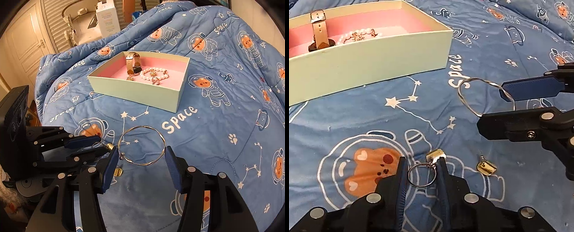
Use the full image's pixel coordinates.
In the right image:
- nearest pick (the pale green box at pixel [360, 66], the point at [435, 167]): the point at [435, 167]
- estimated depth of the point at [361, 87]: 173 mm
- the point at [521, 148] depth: 151 mm
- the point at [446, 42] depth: 192 mm
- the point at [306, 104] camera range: 146 mm
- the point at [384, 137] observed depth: 137 mm
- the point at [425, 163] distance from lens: 129 mm
